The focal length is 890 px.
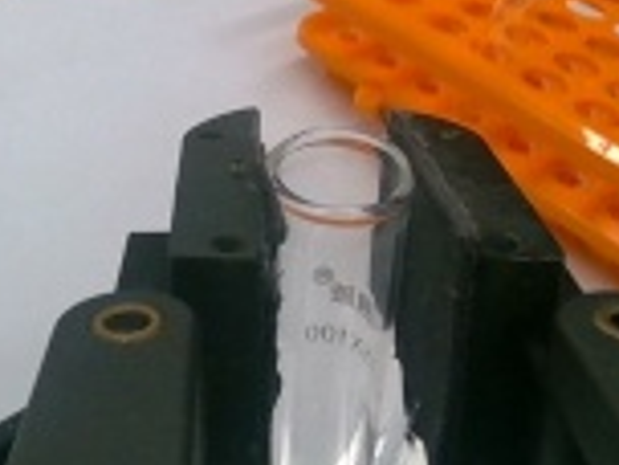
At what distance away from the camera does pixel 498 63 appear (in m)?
0.325

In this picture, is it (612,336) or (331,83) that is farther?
(331,83)

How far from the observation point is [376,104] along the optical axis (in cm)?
35.2

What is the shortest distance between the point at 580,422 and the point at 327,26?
12.57 inches

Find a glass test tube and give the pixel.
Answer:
(327,360)

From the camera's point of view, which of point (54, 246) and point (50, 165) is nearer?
point (54, 246)

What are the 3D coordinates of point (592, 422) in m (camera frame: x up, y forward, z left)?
(-0.014, 0.070, -0.021)

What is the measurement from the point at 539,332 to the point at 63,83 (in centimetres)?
30.3

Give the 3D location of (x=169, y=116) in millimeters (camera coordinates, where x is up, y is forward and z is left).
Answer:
(47, 348, 57)

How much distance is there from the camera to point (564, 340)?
2.98 inches

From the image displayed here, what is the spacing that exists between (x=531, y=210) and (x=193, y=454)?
4.3 cm

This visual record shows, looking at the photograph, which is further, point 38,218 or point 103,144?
point 103,144

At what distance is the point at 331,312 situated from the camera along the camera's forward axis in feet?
0.307

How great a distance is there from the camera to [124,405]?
64 mm

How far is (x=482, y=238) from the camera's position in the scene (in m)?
0.082

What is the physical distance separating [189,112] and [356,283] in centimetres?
27.1

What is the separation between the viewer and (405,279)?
96 mm

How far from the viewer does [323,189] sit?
9.7 centimetres
